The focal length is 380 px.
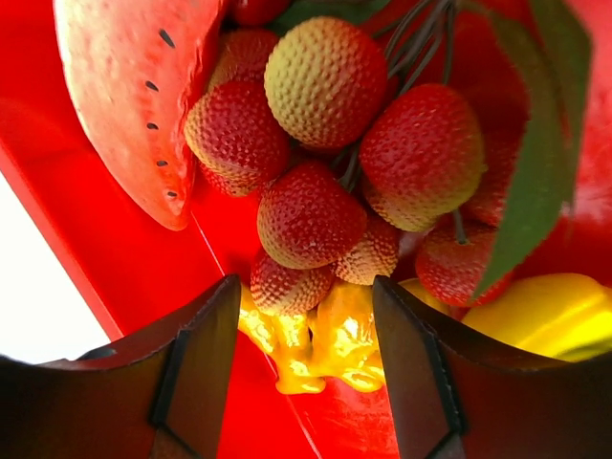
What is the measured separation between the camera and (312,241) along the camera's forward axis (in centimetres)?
13.0

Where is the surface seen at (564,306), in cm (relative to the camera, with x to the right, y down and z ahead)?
(9.2, 2.6, 13.3)

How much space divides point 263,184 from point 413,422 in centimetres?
9.2

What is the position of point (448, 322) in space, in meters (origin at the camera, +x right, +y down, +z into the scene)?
(0.035, 0.022, 0.093)

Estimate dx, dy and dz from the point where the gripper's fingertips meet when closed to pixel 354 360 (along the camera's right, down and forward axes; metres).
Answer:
(0.026, 0.049, 0.052)

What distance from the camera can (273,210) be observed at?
132 millimetres

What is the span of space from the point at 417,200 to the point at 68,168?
0.159 meters

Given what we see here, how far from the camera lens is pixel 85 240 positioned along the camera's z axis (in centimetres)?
17.5

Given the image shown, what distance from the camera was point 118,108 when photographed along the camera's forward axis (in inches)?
6.37

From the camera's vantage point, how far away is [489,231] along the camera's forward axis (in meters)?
0.138

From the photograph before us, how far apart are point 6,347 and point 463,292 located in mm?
470

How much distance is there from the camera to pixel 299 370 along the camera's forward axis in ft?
0.715

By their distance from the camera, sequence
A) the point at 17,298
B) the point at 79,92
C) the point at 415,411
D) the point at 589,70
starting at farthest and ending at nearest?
the point at 17,298 > the point at 79,92 > the point at 589,70 > the point at 415,411

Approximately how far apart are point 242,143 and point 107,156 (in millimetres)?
92

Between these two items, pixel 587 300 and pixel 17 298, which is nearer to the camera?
pixel 587 300

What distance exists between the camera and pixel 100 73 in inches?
5.99

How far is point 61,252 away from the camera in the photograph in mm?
171

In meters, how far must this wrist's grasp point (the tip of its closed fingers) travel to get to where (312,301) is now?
0.015

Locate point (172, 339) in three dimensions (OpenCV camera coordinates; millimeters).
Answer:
(-30, 23, 82)

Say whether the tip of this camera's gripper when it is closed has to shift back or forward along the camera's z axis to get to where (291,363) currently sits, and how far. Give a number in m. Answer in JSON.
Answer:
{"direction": "forward", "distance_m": 0.069}

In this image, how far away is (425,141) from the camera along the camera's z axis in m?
0.112

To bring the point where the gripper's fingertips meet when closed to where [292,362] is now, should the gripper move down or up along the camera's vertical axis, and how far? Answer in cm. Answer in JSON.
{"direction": "down", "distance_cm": 5.6}

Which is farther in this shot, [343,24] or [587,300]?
[587,300]

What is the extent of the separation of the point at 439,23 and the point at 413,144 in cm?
6.5

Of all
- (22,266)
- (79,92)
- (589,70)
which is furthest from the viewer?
(22,266)

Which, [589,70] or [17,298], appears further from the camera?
[17,298]

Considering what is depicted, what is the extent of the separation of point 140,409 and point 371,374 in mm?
162
